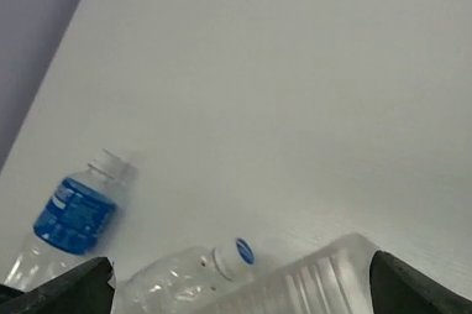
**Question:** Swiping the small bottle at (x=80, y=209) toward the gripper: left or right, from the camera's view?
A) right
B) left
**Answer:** A

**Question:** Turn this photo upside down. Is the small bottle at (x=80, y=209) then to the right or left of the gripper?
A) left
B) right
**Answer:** B

